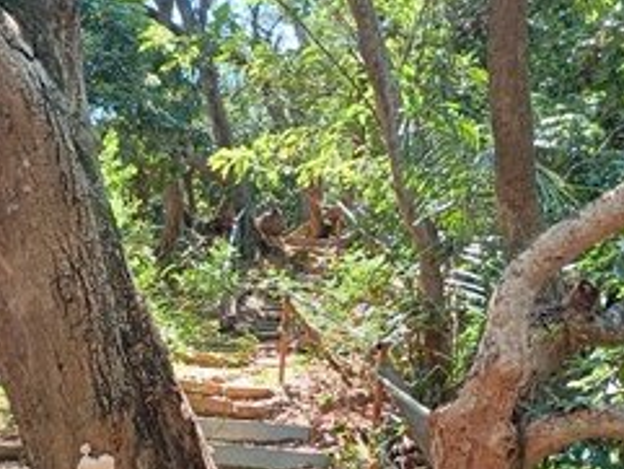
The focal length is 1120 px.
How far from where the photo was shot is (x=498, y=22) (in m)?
4.67

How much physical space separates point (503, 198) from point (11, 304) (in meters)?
2.19

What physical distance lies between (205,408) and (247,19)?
11.5m

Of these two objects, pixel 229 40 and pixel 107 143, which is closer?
pixel 229 40

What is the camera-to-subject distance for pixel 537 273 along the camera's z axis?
2.59 m

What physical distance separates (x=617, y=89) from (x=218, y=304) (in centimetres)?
682

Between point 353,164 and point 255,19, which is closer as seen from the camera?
point 353,164

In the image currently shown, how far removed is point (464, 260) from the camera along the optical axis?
6531 millimetres

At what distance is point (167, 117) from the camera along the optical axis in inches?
541

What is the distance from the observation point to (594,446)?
14.9 ft

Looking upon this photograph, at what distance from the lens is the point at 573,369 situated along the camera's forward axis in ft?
15.6

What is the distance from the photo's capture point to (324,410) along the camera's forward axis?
704 centimetres

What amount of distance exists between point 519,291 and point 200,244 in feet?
39.3

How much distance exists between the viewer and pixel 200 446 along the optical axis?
359 cm

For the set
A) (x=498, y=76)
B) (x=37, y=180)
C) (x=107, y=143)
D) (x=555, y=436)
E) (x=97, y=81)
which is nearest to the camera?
(x=555, y=436)

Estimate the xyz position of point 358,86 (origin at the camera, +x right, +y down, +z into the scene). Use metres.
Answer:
(0.27, -0.90, 7.20)

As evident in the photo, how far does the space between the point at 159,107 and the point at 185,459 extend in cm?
1059

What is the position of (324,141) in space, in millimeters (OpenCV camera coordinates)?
(72, -613, 7684)

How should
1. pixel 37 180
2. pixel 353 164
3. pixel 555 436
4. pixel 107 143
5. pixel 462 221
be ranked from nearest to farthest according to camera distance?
pixel 555 436, pixel 37 180, pixel 462 221, pixel 353 164, pixel 107 143

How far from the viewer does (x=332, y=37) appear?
8.15 metres

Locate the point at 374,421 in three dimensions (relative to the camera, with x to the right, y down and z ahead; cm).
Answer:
(33, 101, 613)

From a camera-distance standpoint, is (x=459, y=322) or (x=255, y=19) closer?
(x=459, y=322)

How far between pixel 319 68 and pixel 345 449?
3066mm
